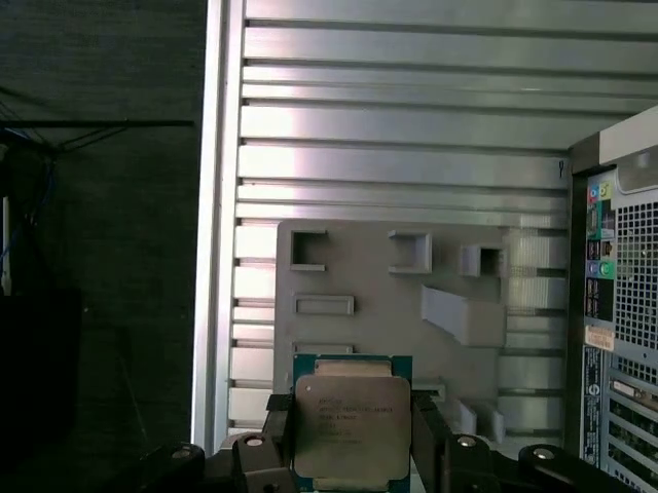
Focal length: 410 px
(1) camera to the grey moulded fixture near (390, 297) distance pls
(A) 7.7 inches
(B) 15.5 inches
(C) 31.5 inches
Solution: (B)
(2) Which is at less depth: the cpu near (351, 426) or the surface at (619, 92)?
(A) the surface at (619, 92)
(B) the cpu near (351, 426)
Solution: (B)
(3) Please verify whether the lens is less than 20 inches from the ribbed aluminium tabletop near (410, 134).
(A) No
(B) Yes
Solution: (B)
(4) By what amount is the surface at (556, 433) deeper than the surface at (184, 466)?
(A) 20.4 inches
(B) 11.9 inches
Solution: (B)
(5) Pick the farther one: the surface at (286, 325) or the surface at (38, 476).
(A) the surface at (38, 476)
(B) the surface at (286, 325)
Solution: (A)
